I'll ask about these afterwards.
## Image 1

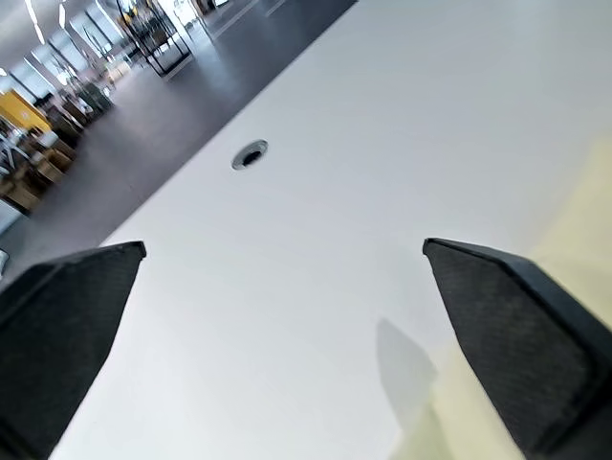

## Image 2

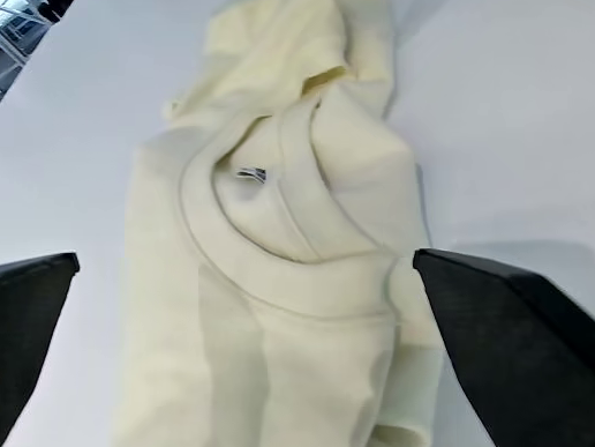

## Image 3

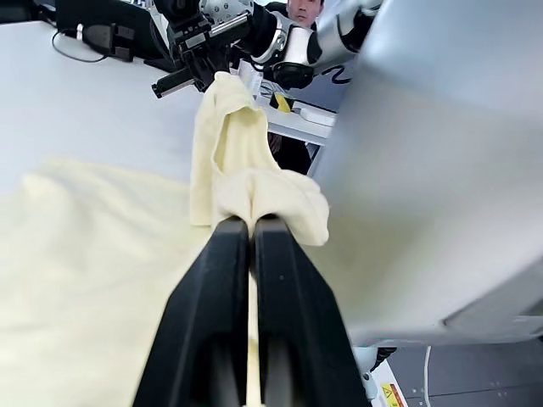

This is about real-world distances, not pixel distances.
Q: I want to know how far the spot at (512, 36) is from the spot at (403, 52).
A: 5.2 cm
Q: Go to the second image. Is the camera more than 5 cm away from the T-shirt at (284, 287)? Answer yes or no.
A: yes
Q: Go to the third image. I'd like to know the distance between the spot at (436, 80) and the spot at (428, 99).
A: 0.9 cm
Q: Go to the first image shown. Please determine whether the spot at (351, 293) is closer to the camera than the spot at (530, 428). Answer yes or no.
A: no
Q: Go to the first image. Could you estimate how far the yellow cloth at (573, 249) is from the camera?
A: 15.7 cm
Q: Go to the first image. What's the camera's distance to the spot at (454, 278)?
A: 8.2 cm
